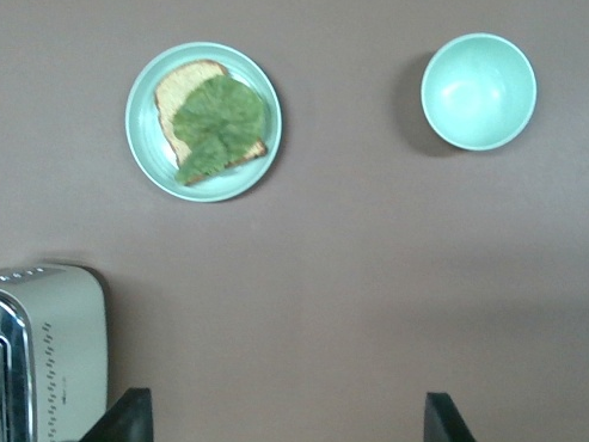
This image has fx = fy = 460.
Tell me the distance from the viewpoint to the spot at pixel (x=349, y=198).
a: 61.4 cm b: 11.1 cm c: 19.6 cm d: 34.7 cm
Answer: a
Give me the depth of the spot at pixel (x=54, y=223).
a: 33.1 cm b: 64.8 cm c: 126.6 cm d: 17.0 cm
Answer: b
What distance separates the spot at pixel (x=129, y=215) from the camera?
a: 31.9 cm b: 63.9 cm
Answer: b
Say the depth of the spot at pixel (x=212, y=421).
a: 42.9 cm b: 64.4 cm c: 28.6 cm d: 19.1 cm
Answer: b
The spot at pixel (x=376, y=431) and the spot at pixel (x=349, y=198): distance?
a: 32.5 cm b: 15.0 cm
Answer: a
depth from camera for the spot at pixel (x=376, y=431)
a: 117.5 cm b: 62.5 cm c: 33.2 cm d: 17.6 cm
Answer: b
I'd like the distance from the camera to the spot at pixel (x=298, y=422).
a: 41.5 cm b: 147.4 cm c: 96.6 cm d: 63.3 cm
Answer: d
